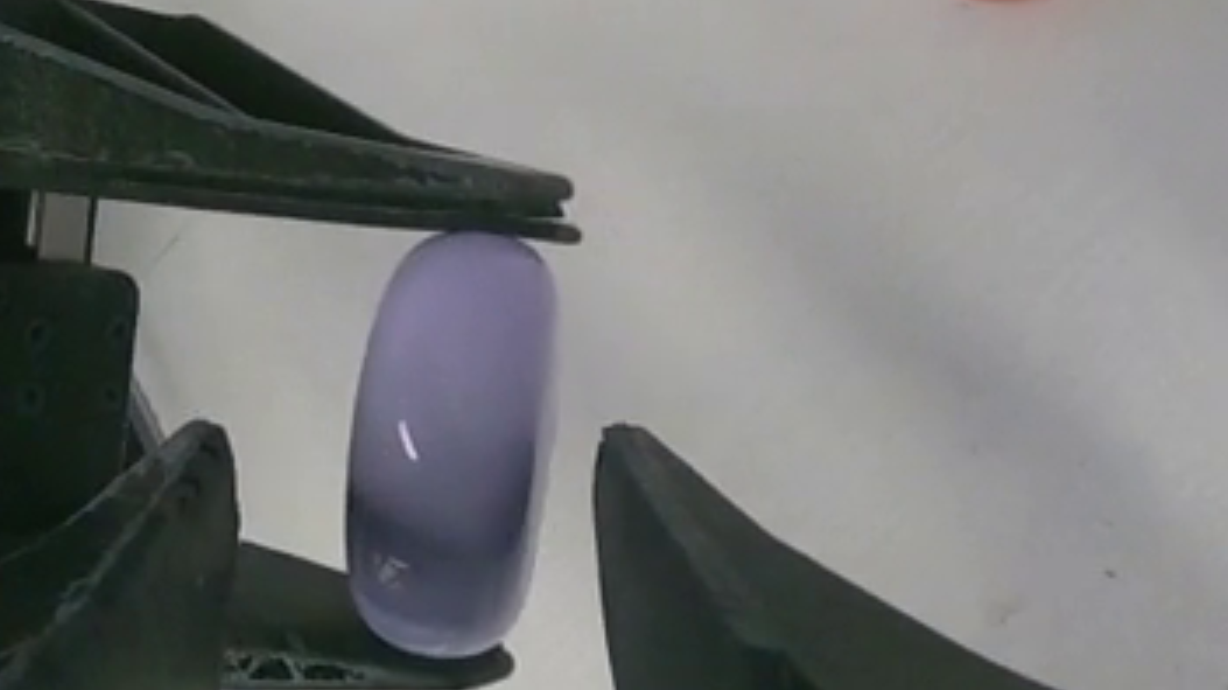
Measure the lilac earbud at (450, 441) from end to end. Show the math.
Actual span ≈ 4.6 cm
Edge pixels: (424, 651), (476, 234)
Span in the image = √((476 − 424)² + (651 − 234)²) = 420 px
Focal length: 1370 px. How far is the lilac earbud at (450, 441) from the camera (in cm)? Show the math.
Distance = focal length × actual span / span in the image = 1370 × 4.6 / 420 = 15.0 cm
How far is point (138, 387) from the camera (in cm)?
54.8
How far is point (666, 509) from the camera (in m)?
0.113
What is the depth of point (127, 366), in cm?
21.2
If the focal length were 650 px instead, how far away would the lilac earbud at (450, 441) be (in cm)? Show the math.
Distance = focal length × actual span / span in the image = 650 × 4.6 / 420 = 7.1 cm
